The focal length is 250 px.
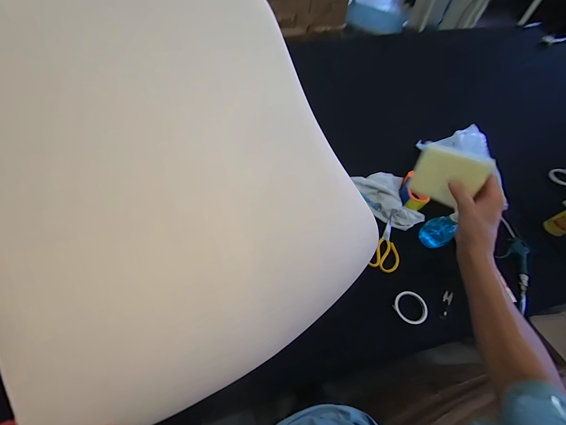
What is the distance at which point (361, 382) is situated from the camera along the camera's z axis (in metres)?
0.771

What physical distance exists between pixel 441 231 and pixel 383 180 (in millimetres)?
265

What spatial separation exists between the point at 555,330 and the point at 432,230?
101.1 cm

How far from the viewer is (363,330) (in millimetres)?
765

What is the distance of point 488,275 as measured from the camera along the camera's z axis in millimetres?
423

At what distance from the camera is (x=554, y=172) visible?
1.049 meters

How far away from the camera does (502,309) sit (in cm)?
40.7

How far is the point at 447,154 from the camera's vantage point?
0.450 m

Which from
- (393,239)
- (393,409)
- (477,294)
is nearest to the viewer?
(477,294)

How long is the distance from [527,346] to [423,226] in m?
0.528

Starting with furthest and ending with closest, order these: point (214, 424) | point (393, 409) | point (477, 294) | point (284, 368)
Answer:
point (214, 424) → point (284, 368) → point (393, 409) → point (477, 294)

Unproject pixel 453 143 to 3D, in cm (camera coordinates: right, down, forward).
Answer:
(65.7, -26.4, 96.9)

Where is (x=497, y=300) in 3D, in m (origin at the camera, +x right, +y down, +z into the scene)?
(0.351, 0.144, 0.412)

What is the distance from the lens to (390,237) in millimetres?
872

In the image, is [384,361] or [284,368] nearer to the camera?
[384,361]

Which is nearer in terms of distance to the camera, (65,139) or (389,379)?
(65,139)

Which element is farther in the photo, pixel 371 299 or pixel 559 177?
pixel 559 177

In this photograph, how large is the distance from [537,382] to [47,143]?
0.708 meters

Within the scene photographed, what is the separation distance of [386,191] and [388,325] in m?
0.459

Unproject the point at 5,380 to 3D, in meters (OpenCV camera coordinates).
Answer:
(-0.266, 0.161, 0.241)

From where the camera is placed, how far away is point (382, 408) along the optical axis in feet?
2.370

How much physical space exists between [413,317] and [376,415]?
12.04 inches

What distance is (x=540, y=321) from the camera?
1.242 meters
